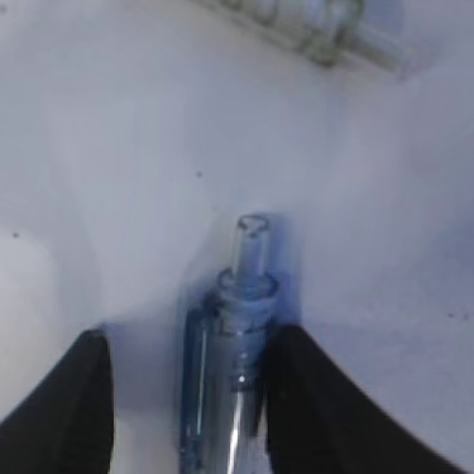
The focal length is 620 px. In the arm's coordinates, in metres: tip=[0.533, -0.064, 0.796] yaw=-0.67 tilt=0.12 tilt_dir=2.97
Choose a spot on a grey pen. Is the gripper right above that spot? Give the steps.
Grey pen: pixel (228, 331)
Spot straight below the gripper: (185, 346)
Error right in the picture ≈ 0.008 m
Error up in the picture ≈ 0.010 m
Picture right, in the arm's axes = (cos(yaw), sin(yaw)) = (cos(-0.67), sin(-0.67)) = (0.784, -0.621)
Picture up, in the arm's axes = (-sin(yaw), cos(yaw)) = (0.621, 0.784)
Move = error right × picture right + error up × picture up = 0.008 × (0.784, -0.621) + 0.010 × (0.621, 0.784) = (0.012, 0.003) m
New position = tip + move = (0.533, -0.064) + (0.012, 0.003) = (0.545, -0.061) m
Length of the move = √(0.012² + 0.003²) = 0.012 m
Lined up (within 0.02 m)? 0.012 < 0.02, so yes
